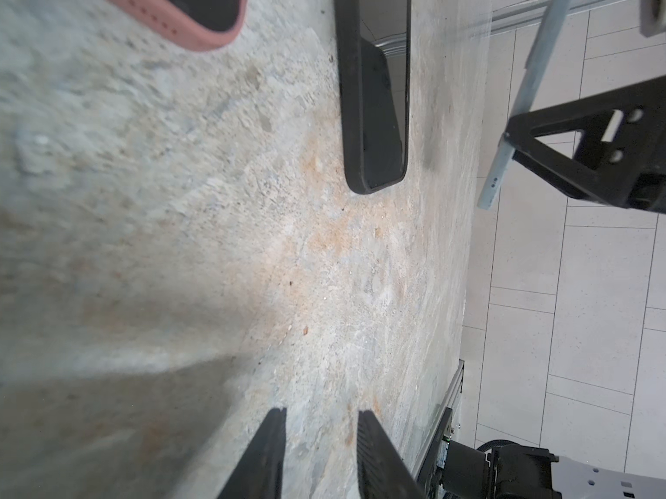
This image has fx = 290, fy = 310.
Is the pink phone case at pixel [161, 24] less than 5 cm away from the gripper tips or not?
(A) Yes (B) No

(B)

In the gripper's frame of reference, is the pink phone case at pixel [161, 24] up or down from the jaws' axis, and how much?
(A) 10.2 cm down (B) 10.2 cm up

(B)

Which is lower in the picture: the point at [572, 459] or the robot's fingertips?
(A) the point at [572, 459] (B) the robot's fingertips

(A)

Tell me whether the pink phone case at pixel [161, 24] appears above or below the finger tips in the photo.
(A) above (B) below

(A)

